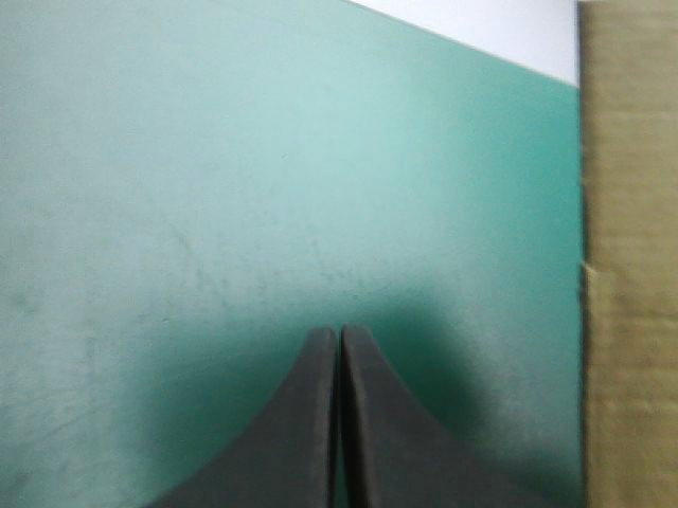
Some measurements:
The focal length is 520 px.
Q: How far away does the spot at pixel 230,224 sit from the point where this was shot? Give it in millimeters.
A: The distance between the lens and the spot at pixel 230,224 is 351 mm.
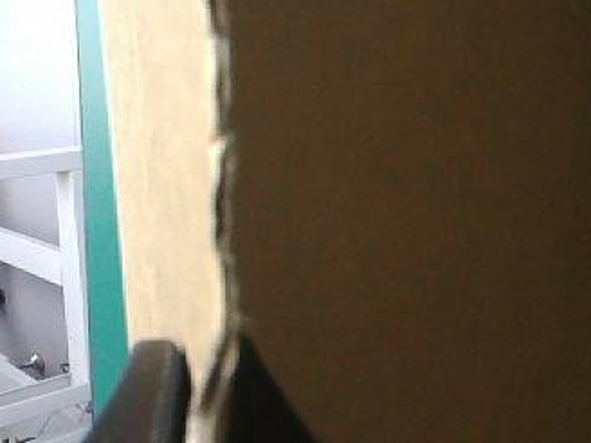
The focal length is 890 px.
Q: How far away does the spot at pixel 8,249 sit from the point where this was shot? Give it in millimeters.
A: The distance between the lens and the spot at pixel 8,249 is 2610 mm.
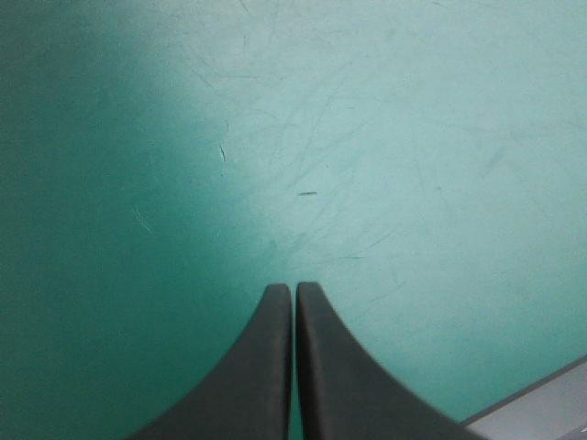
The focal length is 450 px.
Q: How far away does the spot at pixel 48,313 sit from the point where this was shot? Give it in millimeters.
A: The distance between the lens and the spot at pixel 48,313 is 221 mm.
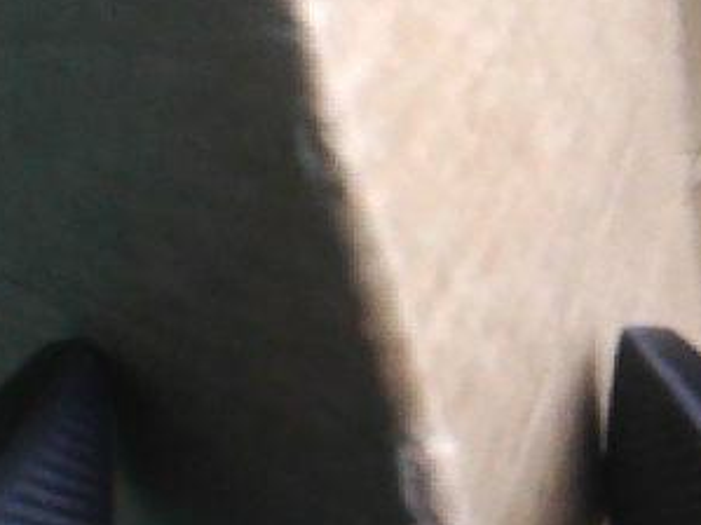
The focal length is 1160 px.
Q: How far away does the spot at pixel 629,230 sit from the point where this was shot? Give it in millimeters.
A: The distance between the lens and the spot at pixel 629,230 is 141 mm.
